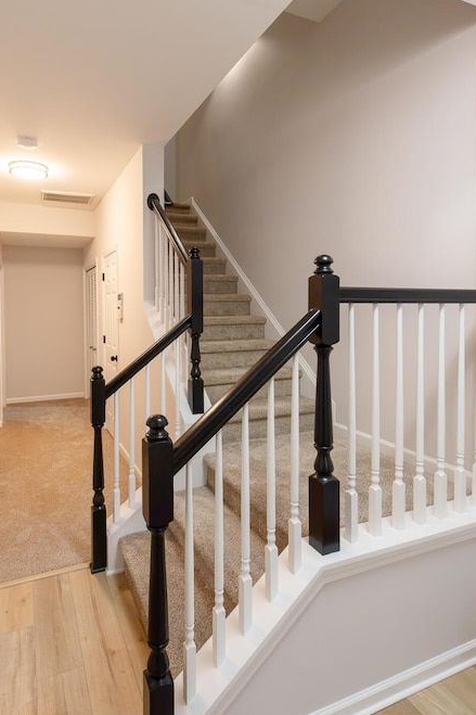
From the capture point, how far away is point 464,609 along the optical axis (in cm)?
190

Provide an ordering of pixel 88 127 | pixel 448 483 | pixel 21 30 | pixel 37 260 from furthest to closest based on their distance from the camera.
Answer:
pixel 37 260 → pixel 88 127 → pixel 448 483 → pixel 21 30

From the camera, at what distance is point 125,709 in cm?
160

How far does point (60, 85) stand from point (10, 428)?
152 inches

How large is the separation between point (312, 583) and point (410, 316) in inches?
57.7

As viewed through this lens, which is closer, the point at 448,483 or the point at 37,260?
the point at 448,483

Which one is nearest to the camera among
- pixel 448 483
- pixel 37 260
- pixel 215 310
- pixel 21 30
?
pixel 21 30

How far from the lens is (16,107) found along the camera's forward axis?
8.11 feet

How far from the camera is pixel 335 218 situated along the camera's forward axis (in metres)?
2.86

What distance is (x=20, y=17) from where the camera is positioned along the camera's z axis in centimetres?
168

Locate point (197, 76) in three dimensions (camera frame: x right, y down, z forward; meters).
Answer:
(-0.23, -1.58, 2.29)

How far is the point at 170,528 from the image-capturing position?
7.50 feet

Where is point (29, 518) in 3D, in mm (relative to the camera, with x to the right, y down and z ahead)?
(-1388, 1052, 2848)

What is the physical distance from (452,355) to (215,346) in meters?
1.57

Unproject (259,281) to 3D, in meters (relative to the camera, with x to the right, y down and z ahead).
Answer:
(0.18, -0.68, 3.79)

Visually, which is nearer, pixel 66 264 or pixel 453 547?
pixel 453 547

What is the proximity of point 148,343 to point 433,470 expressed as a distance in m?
2.02

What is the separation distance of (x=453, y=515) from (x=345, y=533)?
20.8 inches

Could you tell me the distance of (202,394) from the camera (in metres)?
2.63

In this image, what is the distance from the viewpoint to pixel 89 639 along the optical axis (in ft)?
6.20

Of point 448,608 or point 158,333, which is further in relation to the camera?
point 158,333

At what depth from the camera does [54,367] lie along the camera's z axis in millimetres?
6342

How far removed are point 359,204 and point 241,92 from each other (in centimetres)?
221
